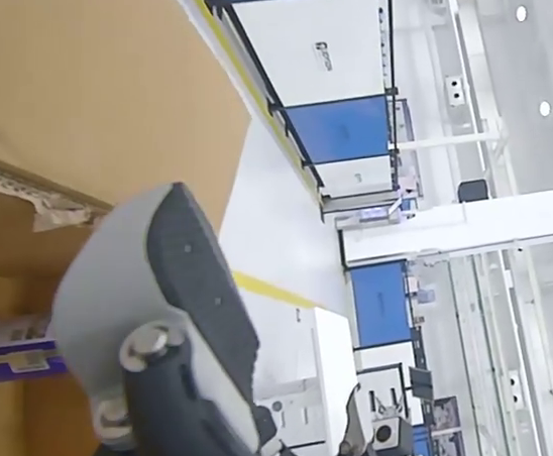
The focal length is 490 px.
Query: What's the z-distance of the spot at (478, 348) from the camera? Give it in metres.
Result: Approximately 6.869 metres.
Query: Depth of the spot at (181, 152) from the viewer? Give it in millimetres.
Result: I'd say 348 millimetres.
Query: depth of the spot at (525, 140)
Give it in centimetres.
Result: Somewhere near 602.5 centimetres.
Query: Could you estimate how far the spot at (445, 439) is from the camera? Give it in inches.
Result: Looks like 266.0 inches.
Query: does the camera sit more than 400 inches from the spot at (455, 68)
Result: No
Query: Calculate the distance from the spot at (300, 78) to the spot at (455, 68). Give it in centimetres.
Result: Estimated: 380.1 centimetres.
